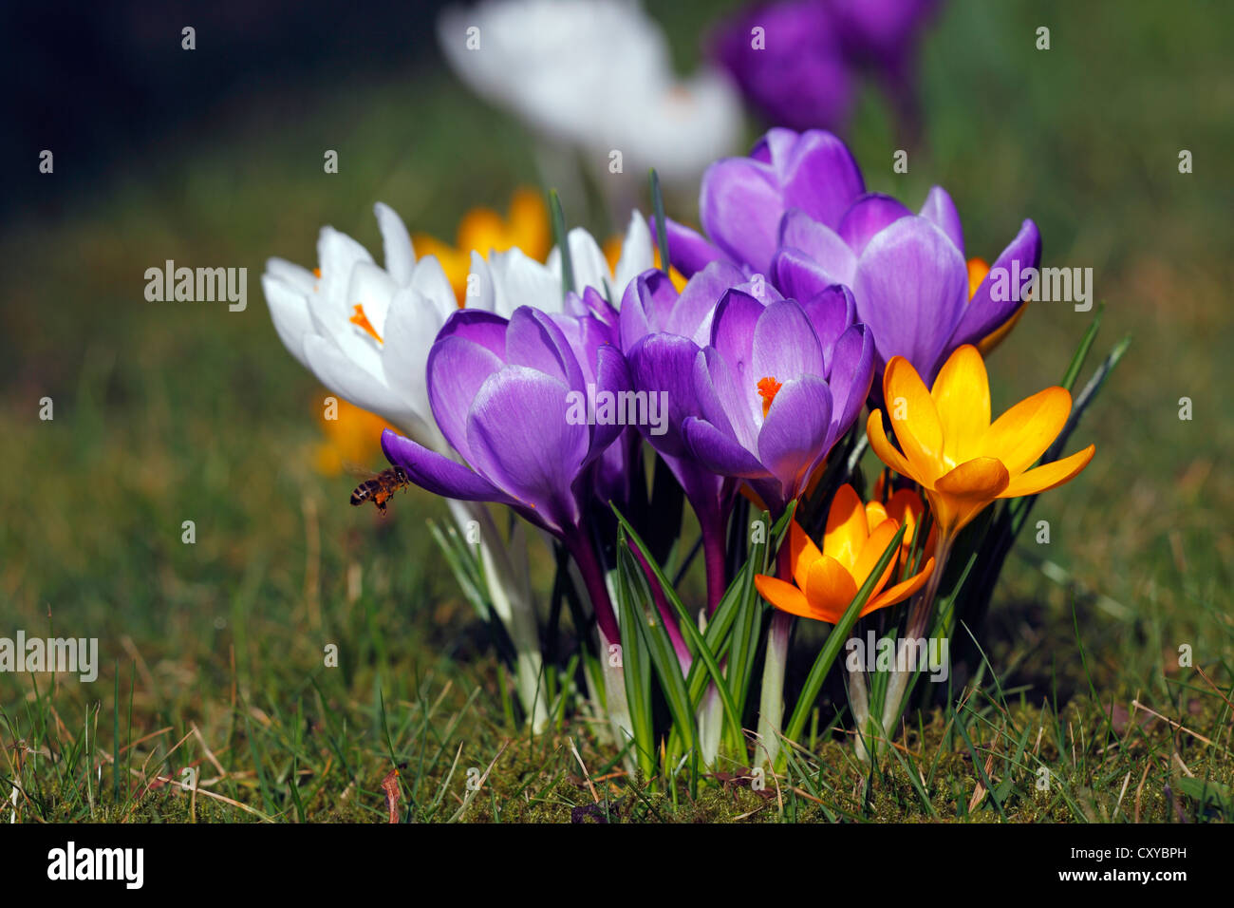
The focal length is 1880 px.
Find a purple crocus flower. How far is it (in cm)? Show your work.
Pixel: (670, 373)
Opposite edges: (663, 272), (712, 608)
Span in the image = √((712 - 663)² + (608 - 272)²) = 340 px
Real span ≈ 6.8 cm
Distance = focal length × real span / span in the image = 1880 × 6.8 / 340 = 37.6 cm
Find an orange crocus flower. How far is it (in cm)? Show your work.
Pixel: (967, 439)
Opposite edges: (874, 411), (1078, 471)
Span in the image = √((1078 - 874)² + (471 - 411)²) = 213 px
Real span ≈ 4.3 cm
Distance = focal length × real span / span in the image = 1880 × 4.3 / 213 = 38.0 cm
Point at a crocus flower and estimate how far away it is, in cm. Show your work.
Pixel: (519, 423)
Opposite edges: (485, 312), (608, 637)
Span in the image = √((608 - 485)² + (637 - 312)²) = 347 px
Real span ≈ 6.8 cm
Distance = focal length × real span / span in the image = 1880 × 6.8 / 347 = 36.8 cm
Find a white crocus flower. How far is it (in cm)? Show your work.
Pixel: (395, 348)
Opposite edges: (377, 206), (547, 722)
Span in the image = √((547 - 377)² + (722 - 206)²) = 543 px
Real span ≈ 11.9 cm
Distance = focal length × real span / span in the image = 1880 × 11.9 / 543 = 41.2 cm
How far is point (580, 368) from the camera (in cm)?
37.1
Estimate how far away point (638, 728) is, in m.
0.402
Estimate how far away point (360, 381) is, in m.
0.392
